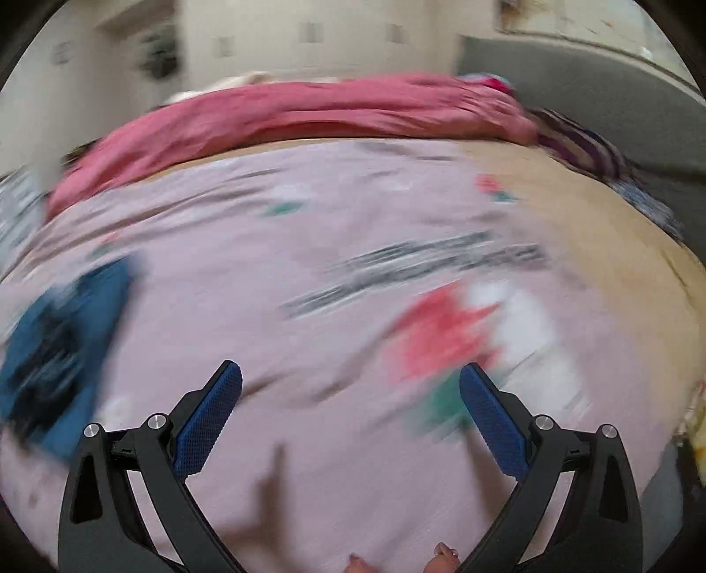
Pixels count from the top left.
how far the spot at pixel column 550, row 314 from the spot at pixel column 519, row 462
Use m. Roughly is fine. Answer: about 0.16 m
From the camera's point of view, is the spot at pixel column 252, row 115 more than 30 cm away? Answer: yes
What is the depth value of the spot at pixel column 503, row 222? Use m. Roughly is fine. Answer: about 0.26 m
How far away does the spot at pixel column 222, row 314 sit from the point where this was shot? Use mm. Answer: about 195 mm
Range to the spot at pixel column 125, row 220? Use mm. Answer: about 311 mm
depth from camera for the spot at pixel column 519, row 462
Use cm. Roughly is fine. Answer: about 5 cm
